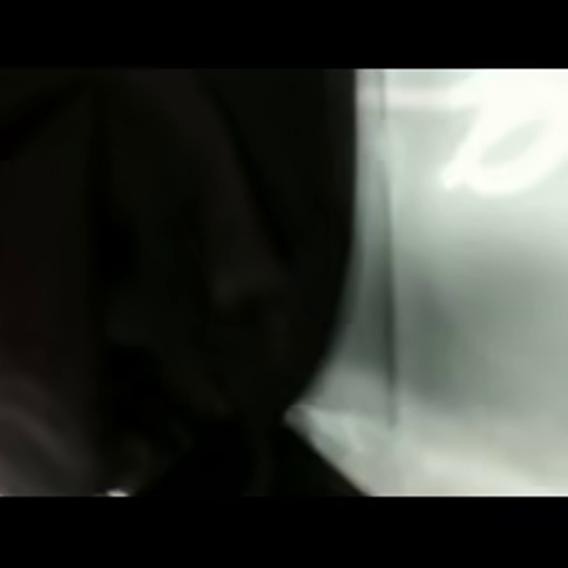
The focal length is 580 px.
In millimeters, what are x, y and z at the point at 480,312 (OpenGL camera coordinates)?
(37, -5, -115)

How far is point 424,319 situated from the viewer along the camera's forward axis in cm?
12.4

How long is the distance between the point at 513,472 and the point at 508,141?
0.08m

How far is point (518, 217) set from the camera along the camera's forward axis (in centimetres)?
10.0

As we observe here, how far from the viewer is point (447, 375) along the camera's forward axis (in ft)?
0.42

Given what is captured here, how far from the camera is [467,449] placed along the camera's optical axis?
0.14 m

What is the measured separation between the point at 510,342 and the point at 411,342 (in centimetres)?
2.1

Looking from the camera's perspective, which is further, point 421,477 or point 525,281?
point 421,477

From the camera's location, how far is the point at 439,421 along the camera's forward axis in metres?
0.14

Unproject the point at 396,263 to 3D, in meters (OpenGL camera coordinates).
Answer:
(0.022, 0.004, -0.115)

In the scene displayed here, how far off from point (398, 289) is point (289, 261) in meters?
0.02

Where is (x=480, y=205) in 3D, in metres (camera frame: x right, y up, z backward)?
(0.033, 0.013, -0.102)

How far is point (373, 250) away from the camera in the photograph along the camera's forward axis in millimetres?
114

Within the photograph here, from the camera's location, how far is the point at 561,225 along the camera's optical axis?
9.7 centimetres

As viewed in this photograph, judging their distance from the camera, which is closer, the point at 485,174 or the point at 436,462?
the point at 485,174

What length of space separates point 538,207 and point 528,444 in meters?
0.06

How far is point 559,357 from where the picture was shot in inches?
4.36

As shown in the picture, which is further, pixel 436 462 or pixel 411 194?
pixel 436 462

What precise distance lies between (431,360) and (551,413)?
25mm

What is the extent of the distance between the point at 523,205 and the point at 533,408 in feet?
0.15

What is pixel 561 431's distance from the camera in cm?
12.0
